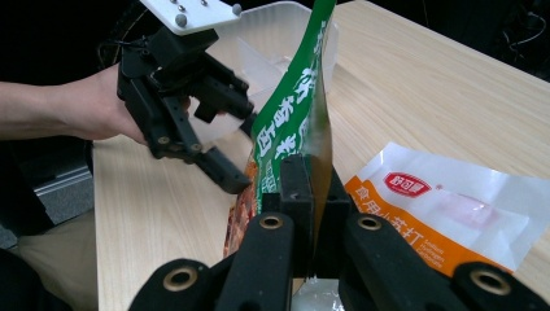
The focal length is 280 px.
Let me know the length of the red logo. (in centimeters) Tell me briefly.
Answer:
Judging from the image, the red logo is about 4.0 cm long.
